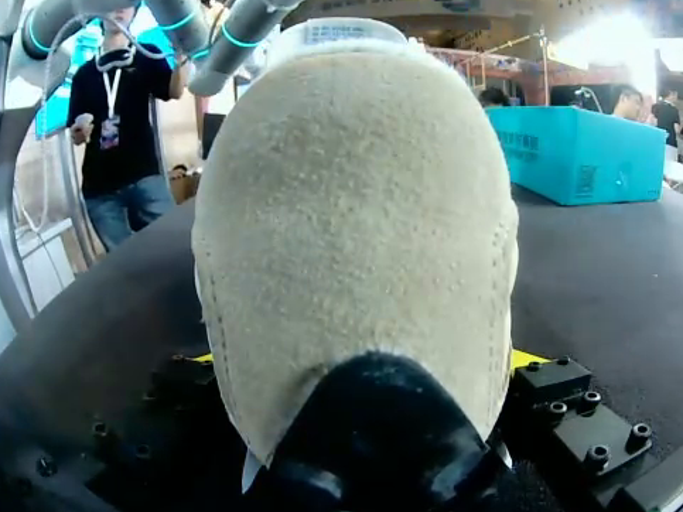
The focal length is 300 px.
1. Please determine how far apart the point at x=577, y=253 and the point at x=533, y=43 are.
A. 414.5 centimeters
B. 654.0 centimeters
B
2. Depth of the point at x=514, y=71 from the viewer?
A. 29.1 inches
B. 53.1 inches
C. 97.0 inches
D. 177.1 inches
D
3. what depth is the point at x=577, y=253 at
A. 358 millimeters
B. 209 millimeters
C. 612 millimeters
B
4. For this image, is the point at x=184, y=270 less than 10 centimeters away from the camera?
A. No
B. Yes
A
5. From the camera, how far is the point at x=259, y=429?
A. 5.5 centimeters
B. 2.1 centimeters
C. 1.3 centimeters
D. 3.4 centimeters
A
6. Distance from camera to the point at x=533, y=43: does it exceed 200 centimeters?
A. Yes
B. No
A
